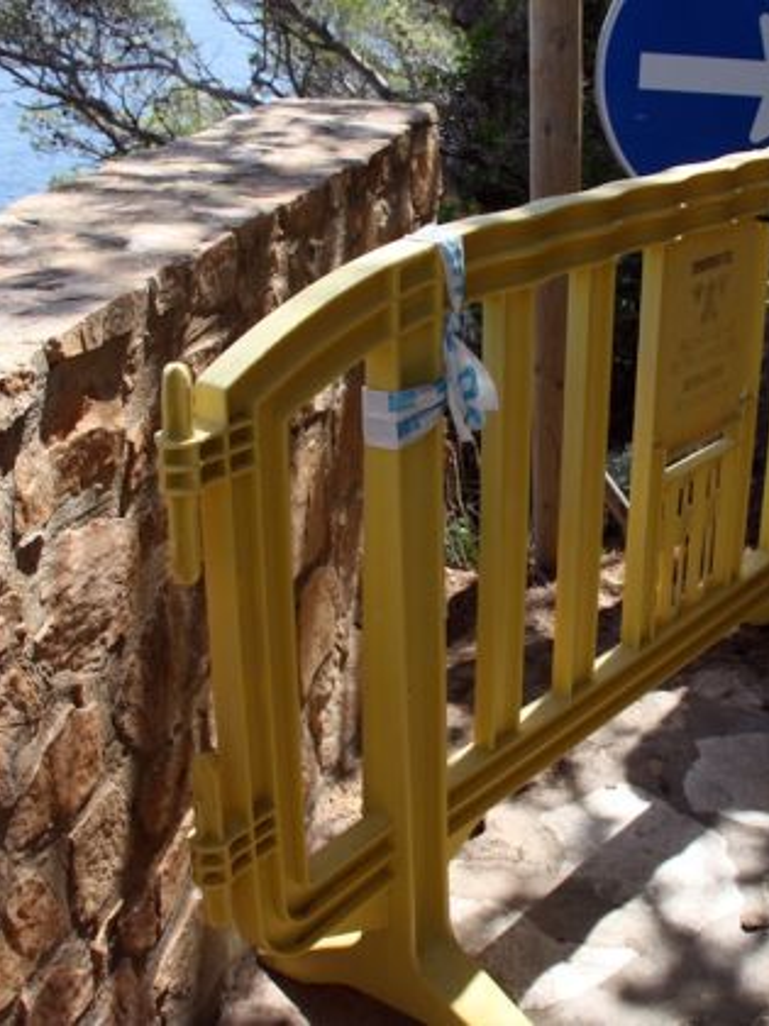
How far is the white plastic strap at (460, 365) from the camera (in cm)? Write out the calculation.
Opposite edges: (423, 230), (423, 436)
Actual size: about 26.6 cm
Size in pixels = 436 - 230 = 206 px
Focal length: about 1630 px
Distance from the camera = focal length * actual size / size in pixels = 1630 * 26.6 / 206 = 210.5 cm
